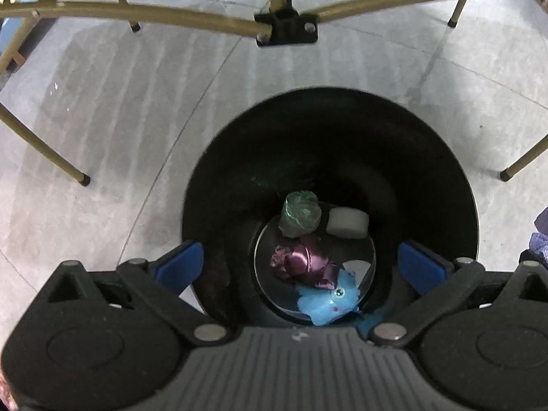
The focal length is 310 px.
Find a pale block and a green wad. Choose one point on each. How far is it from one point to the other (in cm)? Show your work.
Pale block: at (347, 223), depth ~ 42.2 cm
Green wad: at (301, 214), depth ~ 42.2 cm
Gap in the image plane ~ 6.6 cm
Depth gap = 42.2 - 42.2 = 0.0 cm
Distance = sqrt(gap in the image plane**2 + depth gap**2) = sqrt(6.6**2 + 0.0**2) = 6.6 cm
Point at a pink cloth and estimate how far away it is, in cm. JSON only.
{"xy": [303, 263], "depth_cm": 36.7}
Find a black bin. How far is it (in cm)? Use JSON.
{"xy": [447, 181], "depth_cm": 23.3}
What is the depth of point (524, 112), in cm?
57.4
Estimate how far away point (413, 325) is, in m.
0.062
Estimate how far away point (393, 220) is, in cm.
35.9
